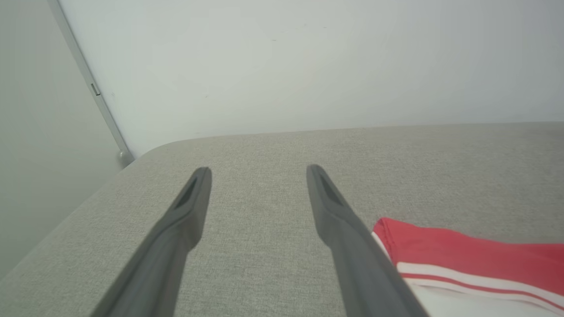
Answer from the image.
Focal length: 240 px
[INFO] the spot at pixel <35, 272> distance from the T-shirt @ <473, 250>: 46 centimetres
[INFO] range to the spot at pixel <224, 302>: 20 centimetres
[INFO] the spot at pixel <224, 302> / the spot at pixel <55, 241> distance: 28 centimetres
